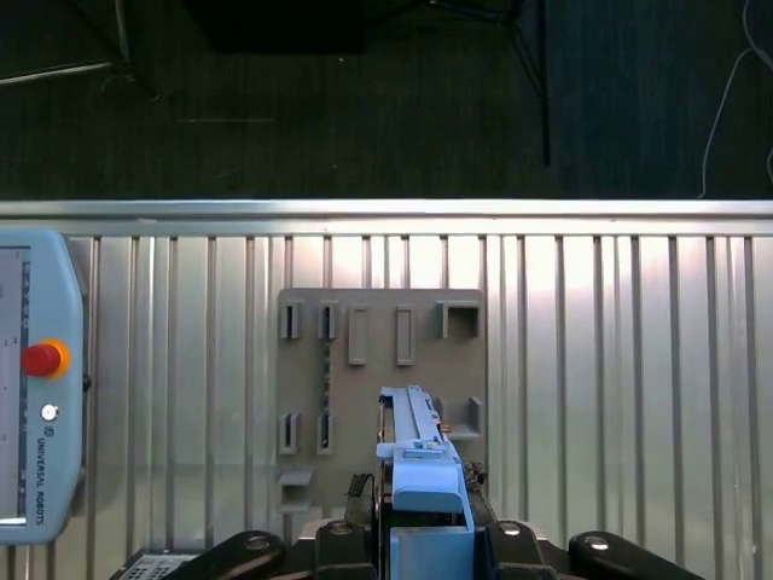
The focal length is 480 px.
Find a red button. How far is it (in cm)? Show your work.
Position in the image: (41, 359)
Edges: (41, 344), (41, 376)
Size in the image = 376 - 344 = 32 px
Physical size ≈ 2.8 cm
Depth = focal length * physical size / size in the image = 480 * 2.8 / 32 = 42.0 cm
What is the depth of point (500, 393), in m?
0.485
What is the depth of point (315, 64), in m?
1.323
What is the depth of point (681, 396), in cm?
48.6
